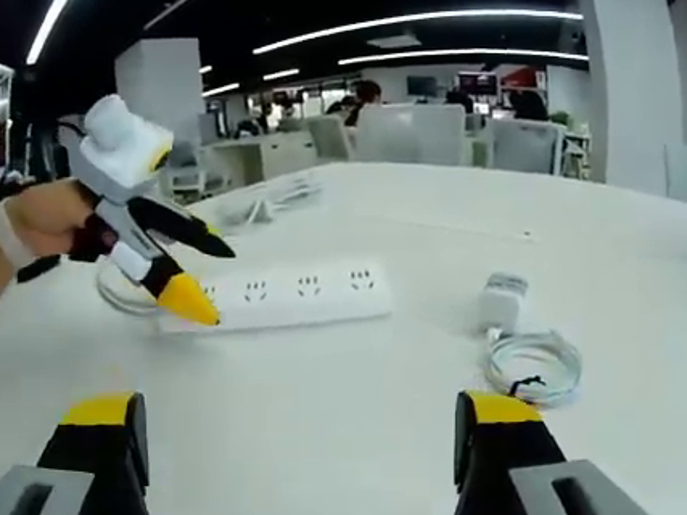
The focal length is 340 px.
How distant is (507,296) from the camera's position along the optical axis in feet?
0.767

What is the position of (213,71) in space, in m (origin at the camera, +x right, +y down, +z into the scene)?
(-2.055, -3.073, 4.690)

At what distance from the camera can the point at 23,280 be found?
38.0cm

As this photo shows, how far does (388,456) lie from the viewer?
0.158 metres

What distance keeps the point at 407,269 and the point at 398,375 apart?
165 millimetres

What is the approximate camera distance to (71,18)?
231.9 cm

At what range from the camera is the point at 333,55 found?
4.744 meters

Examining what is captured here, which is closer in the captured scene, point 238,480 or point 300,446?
point 238,480

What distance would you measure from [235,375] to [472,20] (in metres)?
5.407

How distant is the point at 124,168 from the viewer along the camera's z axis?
22.1 cm

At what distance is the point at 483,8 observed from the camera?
3.389m

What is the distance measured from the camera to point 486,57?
4.223 m

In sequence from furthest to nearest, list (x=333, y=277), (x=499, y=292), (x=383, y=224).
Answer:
(x=383, y=224), (x=333, y=277), (x=499, y=292)

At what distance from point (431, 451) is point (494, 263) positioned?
259 millimetres

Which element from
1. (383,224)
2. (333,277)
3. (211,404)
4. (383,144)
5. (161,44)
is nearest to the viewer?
(211,404)

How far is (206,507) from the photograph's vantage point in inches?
4.89

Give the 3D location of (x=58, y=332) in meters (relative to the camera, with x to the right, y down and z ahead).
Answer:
(-0.295, 0.082, 0.259)

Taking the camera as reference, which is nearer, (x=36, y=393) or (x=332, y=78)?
(x=36, y=393)

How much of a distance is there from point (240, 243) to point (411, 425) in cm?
37.5

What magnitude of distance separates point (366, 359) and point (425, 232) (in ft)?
0.911

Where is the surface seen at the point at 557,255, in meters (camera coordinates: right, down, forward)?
(0.272, -0.002, 0.370)

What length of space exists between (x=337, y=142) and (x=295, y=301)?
2.044 metres

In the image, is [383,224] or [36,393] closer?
[36,393]
